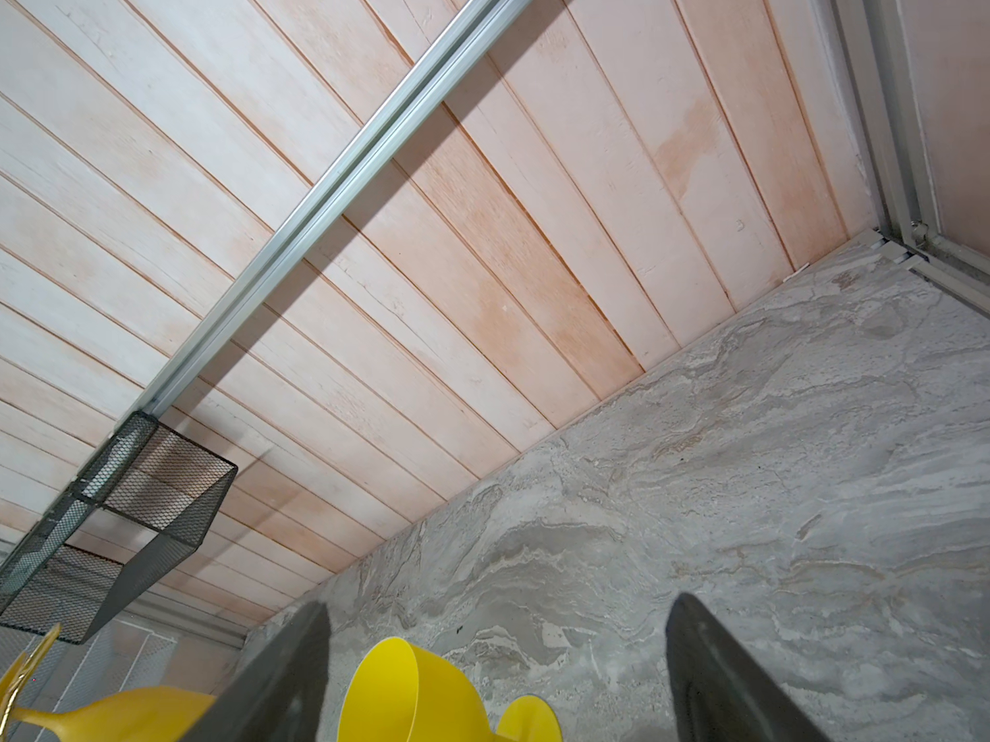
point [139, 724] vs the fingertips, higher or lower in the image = Lower
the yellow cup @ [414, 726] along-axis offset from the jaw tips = 3.7 in
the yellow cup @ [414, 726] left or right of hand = Left
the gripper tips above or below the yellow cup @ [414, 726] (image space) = Above
